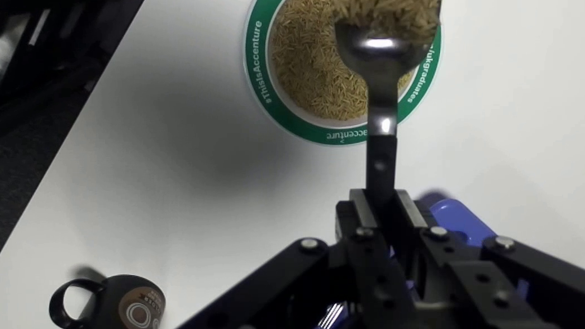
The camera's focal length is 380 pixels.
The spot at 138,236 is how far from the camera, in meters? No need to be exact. The depth is 0.44 m.
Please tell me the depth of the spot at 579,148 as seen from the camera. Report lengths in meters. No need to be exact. Depth: 0.42 m.
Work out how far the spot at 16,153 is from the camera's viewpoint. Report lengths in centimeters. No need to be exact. I'd estimate 124 cm.
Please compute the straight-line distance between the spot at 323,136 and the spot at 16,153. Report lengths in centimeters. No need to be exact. Roughly 127 cm in a straight line.
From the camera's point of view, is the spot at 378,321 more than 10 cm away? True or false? false
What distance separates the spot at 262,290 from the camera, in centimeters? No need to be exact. It's 10 cm away.
